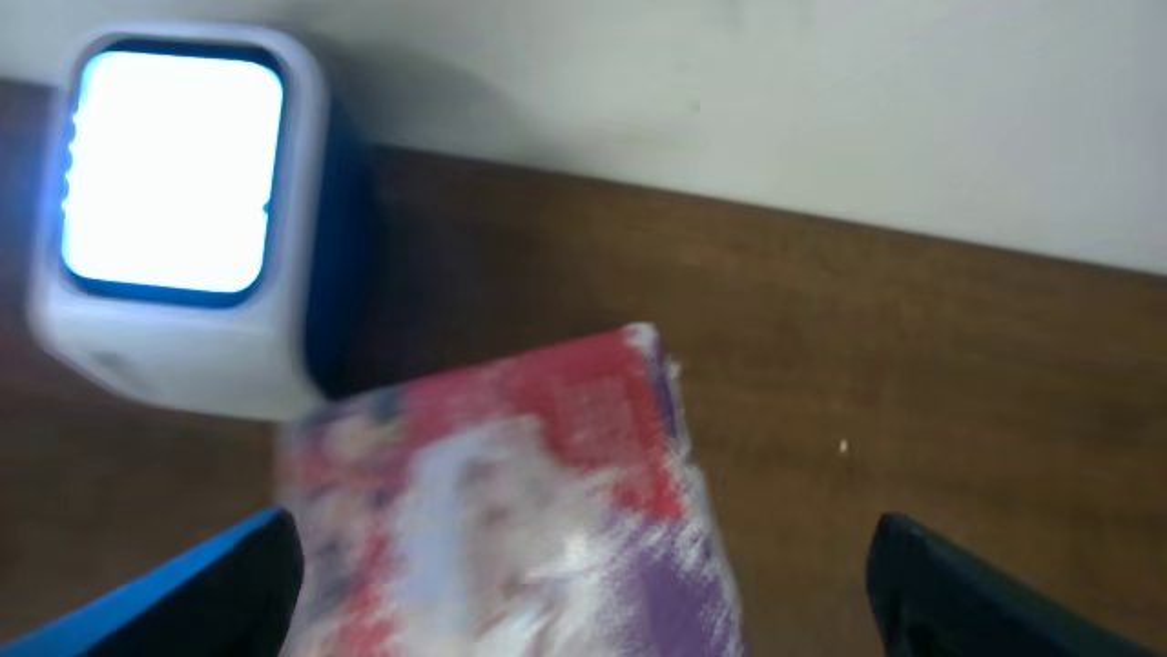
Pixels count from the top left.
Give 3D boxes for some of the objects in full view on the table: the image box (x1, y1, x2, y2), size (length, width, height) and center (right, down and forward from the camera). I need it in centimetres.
1. white digital clock: [29, 24, 374, 420]; [11.0, 8.5, 9.2]; [-13.0, -3.0, 21.4] cm

